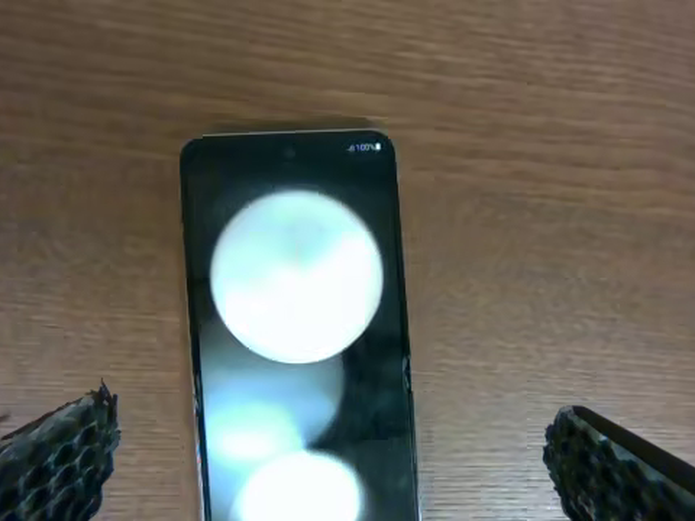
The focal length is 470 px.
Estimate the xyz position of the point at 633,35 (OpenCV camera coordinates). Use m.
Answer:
(0.113, -0.089, 0.186)

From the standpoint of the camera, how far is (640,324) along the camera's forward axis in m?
0.180

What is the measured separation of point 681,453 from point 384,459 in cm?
11.7

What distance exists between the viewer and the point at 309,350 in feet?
0.518

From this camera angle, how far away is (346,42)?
17.0 centimetres

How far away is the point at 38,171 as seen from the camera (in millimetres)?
154

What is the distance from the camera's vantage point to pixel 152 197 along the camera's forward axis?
0.158m

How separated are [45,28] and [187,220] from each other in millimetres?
82

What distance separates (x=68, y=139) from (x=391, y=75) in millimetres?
114

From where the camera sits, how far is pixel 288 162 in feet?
0.524

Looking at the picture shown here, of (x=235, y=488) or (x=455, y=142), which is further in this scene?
(x=455, y=142)

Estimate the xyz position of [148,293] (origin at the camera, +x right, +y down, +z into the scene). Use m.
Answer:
(-0.067, 0.011, 0.157)

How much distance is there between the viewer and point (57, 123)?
156mm

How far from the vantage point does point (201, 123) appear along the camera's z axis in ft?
0.530

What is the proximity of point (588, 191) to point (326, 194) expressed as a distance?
101mm

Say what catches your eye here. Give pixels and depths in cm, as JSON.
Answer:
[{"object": "glossy black slab phone", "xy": [291, 275], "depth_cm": 15.8}]
